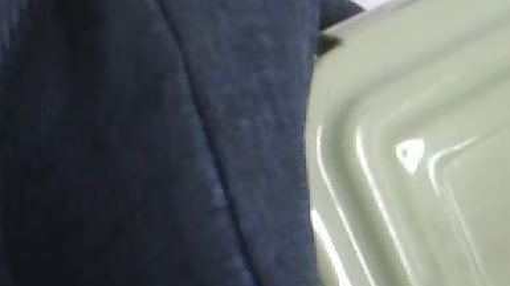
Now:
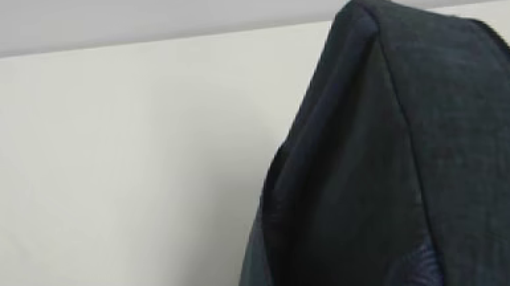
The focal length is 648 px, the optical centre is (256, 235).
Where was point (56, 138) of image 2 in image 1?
out of view
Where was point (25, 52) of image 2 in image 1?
out of view
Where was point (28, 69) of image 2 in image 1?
out of view
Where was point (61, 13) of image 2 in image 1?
out of view
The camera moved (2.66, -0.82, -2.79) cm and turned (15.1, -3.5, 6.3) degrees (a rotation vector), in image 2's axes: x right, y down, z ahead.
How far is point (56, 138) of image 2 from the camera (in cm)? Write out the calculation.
In image 1: out of view, so can't triangulate
Depth: about 38.0 cm
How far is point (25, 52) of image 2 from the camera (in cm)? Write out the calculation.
In image 1: out of view, so can't triangulate
Depth: about 43.7 cm
